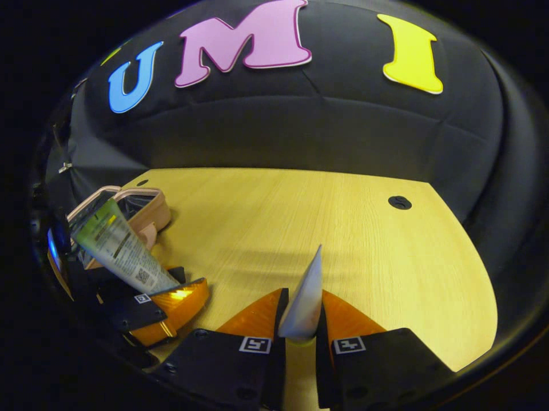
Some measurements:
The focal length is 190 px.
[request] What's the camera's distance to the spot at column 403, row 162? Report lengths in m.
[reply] 0.367 metres
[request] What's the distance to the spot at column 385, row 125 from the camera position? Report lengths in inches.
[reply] 12.7 inches
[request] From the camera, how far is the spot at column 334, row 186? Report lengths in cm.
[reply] 40.7 centimetres
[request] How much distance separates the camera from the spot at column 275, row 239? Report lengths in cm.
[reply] 29.1 centimetres
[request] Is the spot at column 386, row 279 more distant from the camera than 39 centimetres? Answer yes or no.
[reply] no
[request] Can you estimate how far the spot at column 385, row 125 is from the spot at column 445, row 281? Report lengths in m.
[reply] 0.374 metres
